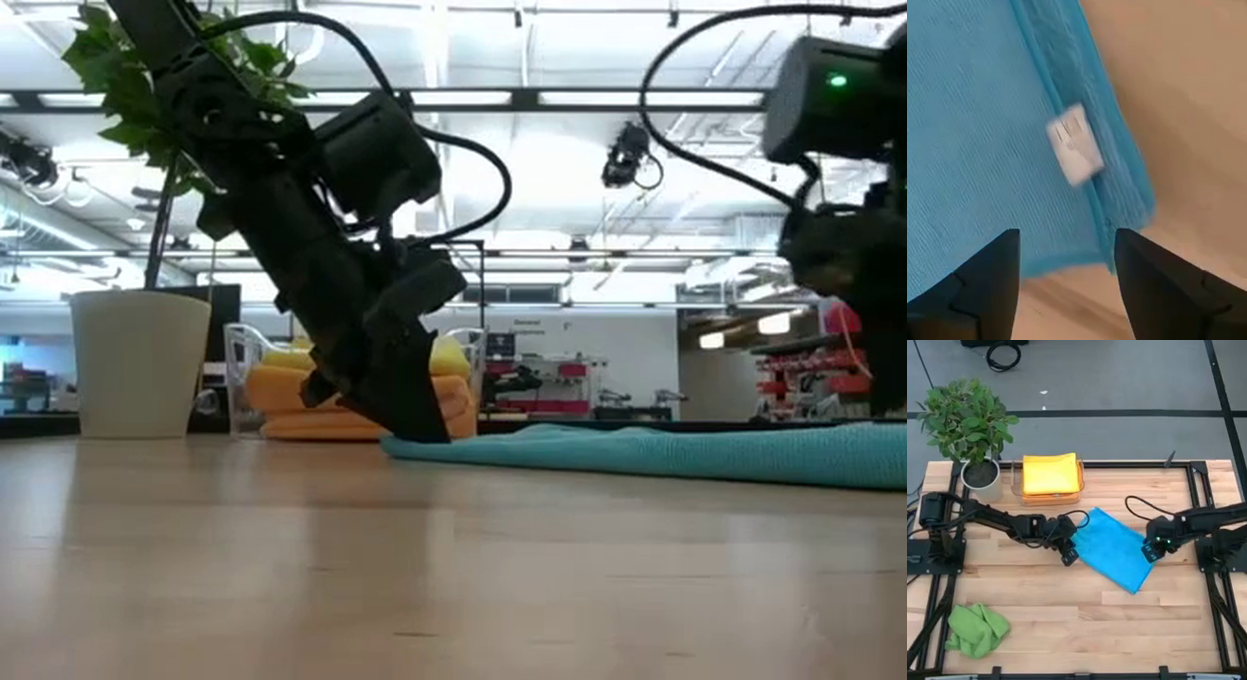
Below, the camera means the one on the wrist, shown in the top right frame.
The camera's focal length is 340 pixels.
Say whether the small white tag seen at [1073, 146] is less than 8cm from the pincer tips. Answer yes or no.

yes

